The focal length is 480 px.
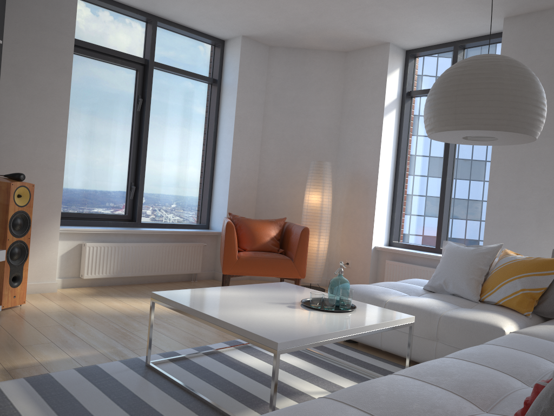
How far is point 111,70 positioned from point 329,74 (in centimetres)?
264

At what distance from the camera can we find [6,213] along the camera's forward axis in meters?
3.69

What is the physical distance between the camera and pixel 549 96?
14.3ft

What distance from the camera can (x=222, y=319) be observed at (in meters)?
2.33

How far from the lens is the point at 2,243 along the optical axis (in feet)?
12.1

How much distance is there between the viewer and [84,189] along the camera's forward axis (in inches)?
202

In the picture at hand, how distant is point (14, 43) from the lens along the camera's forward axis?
416 cm

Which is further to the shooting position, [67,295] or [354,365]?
[67,295]

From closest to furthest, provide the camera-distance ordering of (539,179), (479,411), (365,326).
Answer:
1. (479,411)
2. (365,326)
3. (539,179)

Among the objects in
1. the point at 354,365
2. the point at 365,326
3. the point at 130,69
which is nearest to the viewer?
the point at 365,326

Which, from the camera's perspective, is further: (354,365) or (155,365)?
(354,365)

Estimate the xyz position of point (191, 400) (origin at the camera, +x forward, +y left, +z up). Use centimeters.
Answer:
(239, 43, -96)

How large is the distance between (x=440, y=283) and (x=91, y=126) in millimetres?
3830

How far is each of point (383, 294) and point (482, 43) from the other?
332cm

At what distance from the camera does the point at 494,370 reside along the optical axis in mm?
1975

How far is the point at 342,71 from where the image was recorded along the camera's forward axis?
6108mm

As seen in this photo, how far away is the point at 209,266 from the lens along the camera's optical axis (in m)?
5.92

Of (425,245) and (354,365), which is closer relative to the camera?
(354,365)

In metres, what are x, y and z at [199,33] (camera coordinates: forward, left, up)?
(5.82, 0.93, 2.11)

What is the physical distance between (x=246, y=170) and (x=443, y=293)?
3.05 metres

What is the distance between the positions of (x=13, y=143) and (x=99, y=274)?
149 cm

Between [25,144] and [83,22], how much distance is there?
61.4 inches

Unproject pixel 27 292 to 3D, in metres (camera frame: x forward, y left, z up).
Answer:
(4.36, 2.27, -0.76)
